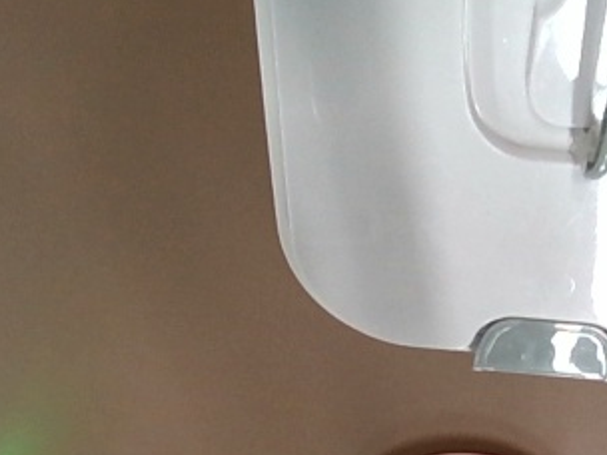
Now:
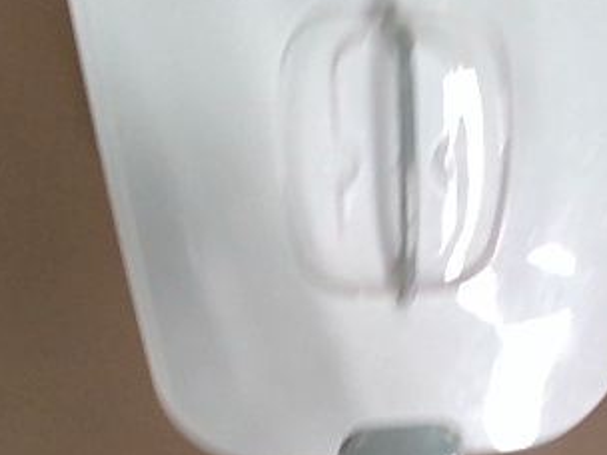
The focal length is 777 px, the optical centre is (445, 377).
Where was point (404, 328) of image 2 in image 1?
[582, 204]
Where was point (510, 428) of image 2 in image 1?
out of view
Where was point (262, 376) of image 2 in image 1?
[402, 237]
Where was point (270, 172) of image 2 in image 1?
out of view
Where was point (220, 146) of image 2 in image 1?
out of view
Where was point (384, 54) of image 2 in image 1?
out of view
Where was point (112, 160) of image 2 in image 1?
out of view
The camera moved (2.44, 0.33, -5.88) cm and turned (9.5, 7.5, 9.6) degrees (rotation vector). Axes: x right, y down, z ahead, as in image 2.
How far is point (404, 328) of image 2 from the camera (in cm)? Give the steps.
In image 1: (582, 204)
Lens distortion: small
With the camera's turn undone = (582, 204) rotated by (-9.5, -7.5, -9.6) degrees = (458, 325)
Disparity in x = 458 - 404 = 54 px
Pixels from centre = 458 - 445 = 13 px
Depth = (focal length * move right - pixels from centre * move ahead) / disparity = (777 * 2.44 - 13 * (-5.88)) / 54 = (1895.88 - (-76.44)) / 54 = 1972.32 / 54 = 36.5 cm
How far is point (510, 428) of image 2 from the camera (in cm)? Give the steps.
In image 1: out of view, so can't triangulate
Estimated depth ~ 41.0 cm
